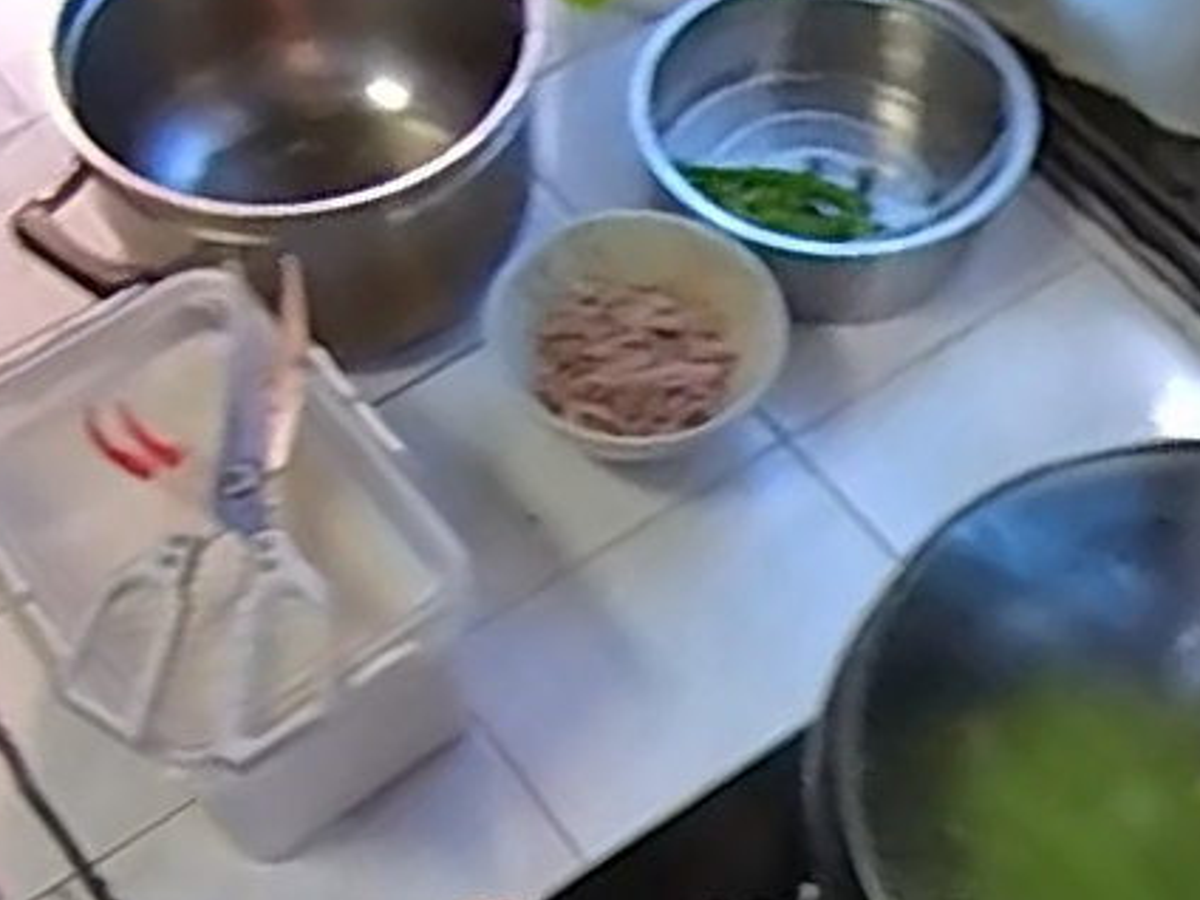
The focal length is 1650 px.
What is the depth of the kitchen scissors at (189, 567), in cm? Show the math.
Edges: (286, 256), (324, 704)
True size across the line of sight ≈ 18.9 cm
Size in the image = √((324 − 286)² + (704 − 256)²) = 450 px
Distance from the camera = focal length × true size / size in the image = 1650 × 18.9 / 450 = 69.3 cm
